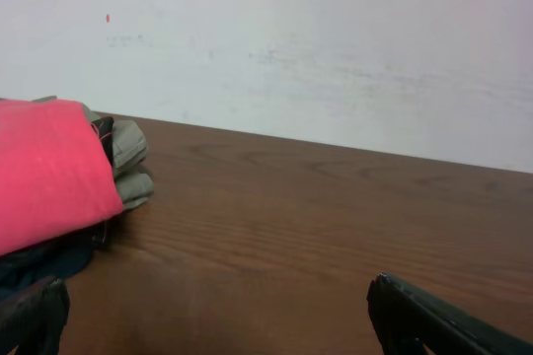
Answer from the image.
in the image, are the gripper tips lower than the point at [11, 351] no
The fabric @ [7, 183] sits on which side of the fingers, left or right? left
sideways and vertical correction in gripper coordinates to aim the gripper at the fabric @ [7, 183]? 0.137 m to the left / 0.022 m down
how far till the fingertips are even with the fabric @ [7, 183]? 0.112 m
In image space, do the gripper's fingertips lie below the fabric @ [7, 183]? yes
